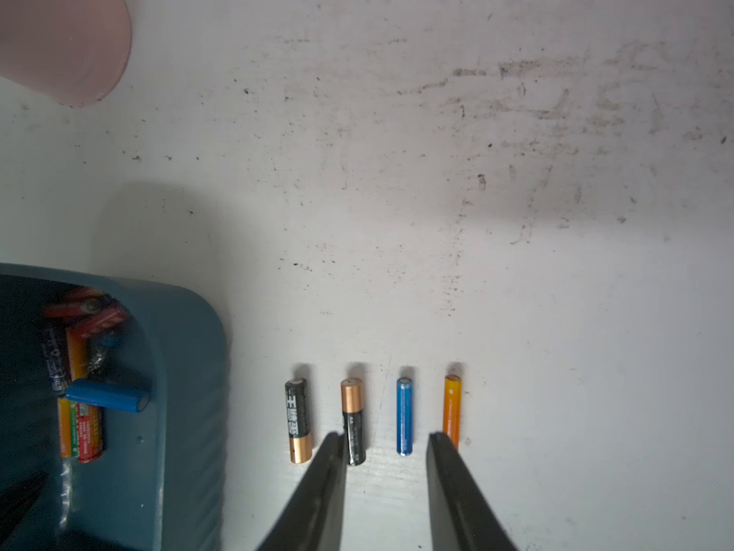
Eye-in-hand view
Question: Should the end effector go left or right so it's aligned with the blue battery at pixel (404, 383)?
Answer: right

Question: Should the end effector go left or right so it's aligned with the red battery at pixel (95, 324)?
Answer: left

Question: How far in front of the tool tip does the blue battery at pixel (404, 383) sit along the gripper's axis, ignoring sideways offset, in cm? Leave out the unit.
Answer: 8.0

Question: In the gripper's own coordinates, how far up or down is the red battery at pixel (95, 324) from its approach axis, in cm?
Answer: down: 4.1

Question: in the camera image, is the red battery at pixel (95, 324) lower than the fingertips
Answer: no

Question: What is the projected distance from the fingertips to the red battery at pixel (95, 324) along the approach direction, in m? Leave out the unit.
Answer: 0.119

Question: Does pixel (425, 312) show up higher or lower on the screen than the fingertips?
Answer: higher

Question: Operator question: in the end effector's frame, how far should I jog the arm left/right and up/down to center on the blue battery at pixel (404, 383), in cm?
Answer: right: 1.4, down: 5.3

